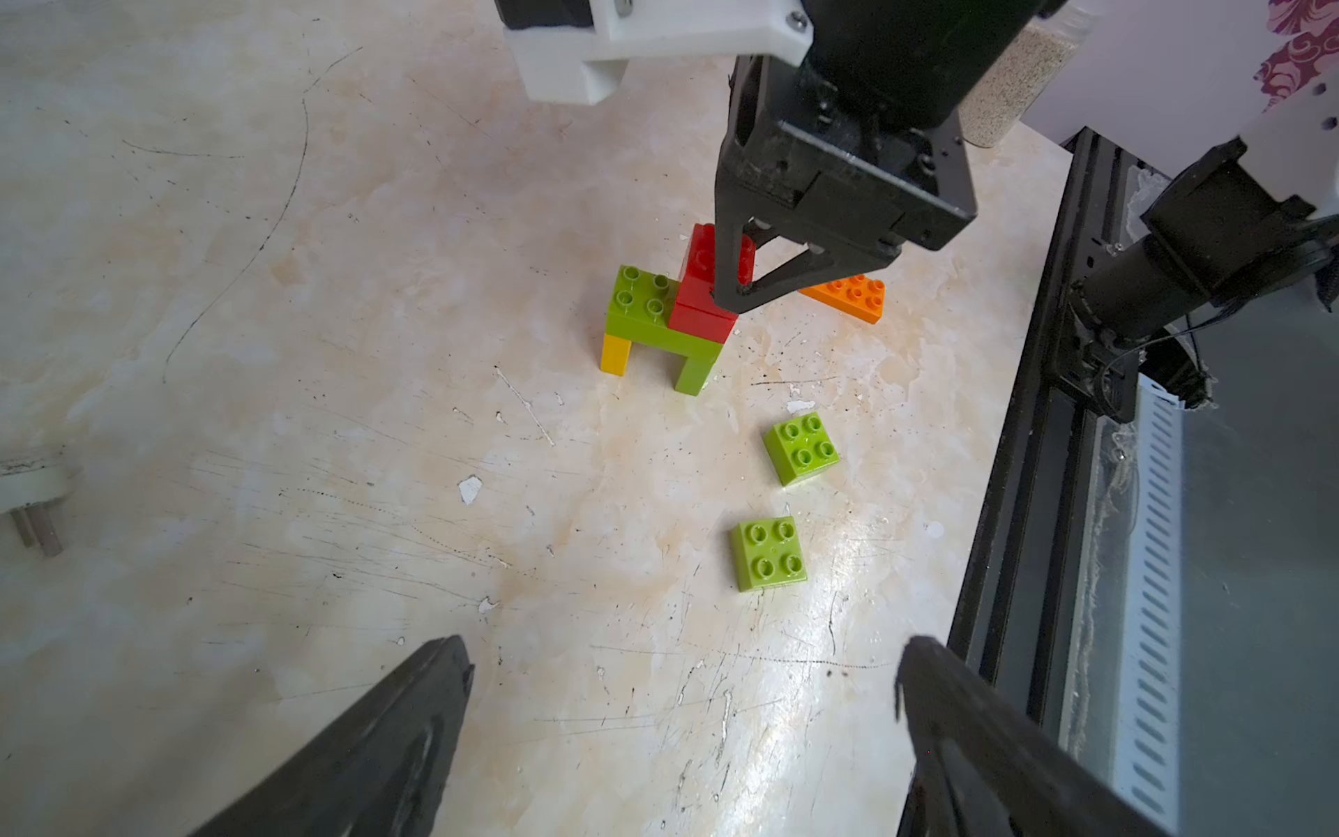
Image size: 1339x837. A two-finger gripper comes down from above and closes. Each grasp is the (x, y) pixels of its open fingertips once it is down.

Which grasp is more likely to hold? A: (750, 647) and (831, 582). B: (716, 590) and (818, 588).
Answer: B

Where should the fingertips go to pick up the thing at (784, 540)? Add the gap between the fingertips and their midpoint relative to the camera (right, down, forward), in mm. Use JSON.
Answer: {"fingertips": [[716, 563], [806, 550]], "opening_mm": 53, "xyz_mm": [49, 80, 255]}

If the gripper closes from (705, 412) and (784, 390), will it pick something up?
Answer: No

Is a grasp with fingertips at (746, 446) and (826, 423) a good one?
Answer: Yes

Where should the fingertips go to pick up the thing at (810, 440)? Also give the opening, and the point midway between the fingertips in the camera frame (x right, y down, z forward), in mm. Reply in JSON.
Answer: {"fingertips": [[782, 409], [819, 497]], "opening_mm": 56, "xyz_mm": [78, 29, 288]}

